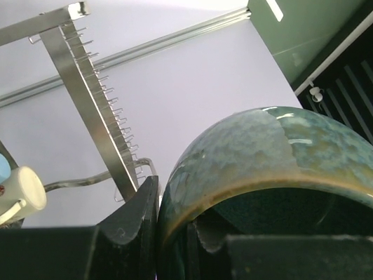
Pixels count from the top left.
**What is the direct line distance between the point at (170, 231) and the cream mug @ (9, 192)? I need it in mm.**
roughly 540mm

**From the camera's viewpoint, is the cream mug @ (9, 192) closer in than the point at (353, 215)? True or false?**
false

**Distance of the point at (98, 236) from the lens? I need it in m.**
roughly 0.039m

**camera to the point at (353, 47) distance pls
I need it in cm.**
roughly 236.8cm

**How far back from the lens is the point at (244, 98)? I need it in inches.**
roughly 37.1in

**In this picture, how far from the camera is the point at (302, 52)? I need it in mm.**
roughly 2573mm

